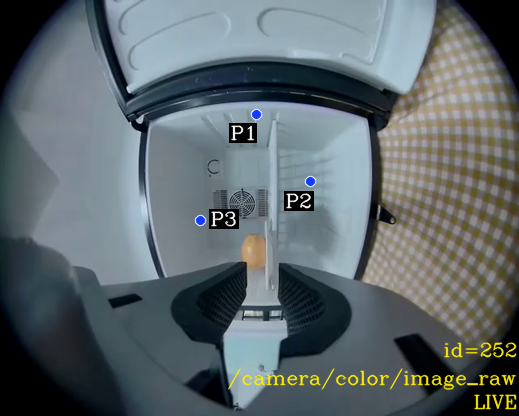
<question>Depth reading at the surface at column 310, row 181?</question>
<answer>About 38.0 cm.</answer>
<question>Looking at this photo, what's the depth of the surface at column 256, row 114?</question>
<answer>17.9 cm, roughly.</answer>
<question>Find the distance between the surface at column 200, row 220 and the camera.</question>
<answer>Around 35.6 cm.</answer>
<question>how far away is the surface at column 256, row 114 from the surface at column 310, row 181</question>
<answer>That's roughly 27.3 cm.</answer>
